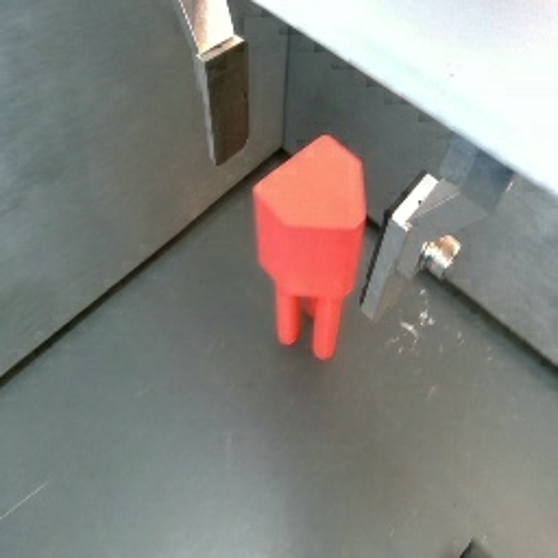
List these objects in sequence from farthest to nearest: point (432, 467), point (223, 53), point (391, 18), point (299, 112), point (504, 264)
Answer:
1. point (299, 112)
2. point (504, 264)
3. point (432, 467)
4. point (223, 53)
5. point (391, 18)

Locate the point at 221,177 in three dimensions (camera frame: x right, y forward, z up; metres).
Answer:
(-0.046, 0.309, 0.071)

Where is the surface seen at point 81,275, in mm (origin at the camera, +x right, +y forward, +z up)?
(-143, 255, 3)

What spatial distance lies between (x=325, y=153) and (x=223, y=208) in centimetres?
15.0

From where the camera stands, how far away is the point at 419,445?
20.7cm

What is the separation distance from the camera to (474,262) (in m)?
0.24

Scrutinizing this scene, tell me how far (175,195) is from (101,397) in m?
0.13

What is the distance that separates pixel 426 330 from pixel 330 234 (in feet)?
0.42

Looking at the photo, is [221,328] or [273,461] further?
[221,328]

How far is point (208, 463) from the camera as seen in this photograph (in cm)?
20.7

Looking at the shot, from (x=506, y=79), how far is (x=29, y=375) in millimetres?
290

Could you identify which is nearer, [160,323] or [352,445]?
[352,445]

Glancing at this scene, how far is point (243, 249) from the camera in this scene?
0.29m

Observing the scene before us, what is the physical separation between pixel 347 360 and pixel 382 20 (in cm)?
18.4

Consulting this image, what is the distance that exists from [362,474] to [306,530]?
0.04m

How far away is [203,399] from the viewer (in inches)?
8.92

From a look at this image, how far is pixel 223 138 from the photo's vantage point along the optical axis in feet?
0.46

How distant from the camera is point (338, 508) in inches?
7.58

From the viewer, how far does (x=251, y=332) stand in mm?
250

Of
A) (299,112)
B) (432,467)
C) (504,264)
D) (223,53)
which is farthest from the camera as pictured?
(299,112)

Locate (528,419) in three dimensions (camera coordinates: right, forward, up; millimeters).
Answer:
(160, 212, -65)

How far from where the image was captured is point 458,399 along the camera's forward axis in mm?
219

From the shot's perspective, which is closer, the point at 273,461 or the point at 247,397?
the point at 273,461
